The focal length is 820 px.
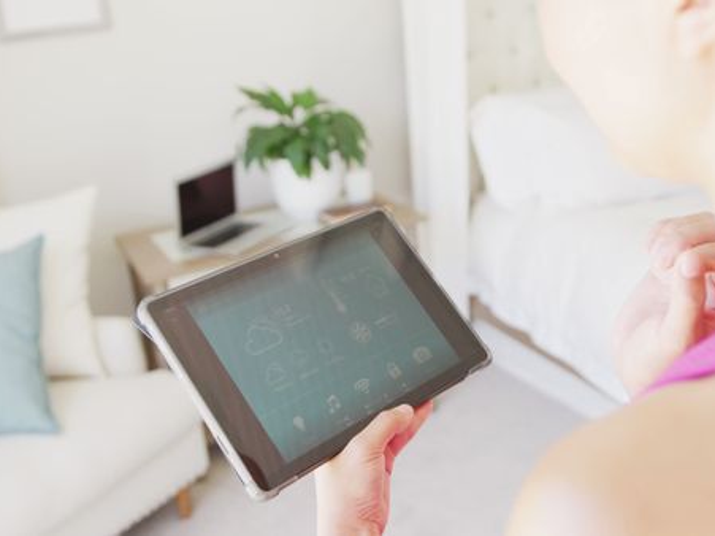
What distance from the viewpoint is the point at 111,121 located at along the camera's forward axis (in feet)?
7.94

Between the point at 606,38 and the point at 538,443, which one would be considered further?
the point at 538,443

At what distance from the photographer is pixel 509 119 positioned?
2404 millimetres

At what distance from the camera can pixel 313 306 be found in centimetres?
84

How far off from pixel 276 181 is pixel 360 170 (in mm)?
277

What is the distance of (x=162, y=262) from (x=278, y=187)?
421mm

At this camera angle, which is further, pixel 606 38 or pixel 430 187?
pixel 430 187

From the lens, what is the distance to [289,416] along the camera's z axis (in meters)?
0.77

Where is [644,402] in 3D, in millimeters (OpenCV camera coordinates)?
(143, 67, 407)

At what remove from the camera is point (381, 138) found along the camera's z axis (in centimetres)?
286

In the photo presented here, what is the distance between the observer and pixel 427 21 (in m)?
2.49

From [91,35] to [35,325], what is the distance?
92 centimetres

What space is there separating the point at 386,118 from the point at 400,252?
1.99 metres

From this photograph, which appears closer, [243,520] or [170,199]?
[243,520]

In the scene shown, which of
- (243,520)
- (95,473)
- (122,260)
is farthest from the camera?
(122,260)

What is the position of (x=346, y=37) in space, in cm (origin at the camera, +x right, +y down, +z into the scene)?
(-4, -75, 269)

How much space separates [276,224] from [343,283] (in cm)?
153

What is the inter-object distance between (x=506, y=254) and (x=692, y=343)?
5.76 ft

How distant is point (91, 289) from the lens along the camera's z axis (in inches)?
99.5

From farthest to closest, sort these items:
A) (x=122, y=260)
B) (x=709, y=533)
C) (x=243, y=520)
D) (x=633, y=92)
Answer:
(x=122, y=260), (x=243, y=520), (x=633, y=92), (x=709, y=533)

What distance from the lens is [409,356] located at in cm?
85

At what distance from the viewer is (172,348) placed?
0.76m

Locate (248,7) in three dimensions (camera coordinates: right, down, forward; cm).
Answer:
(-34, -80, 253)
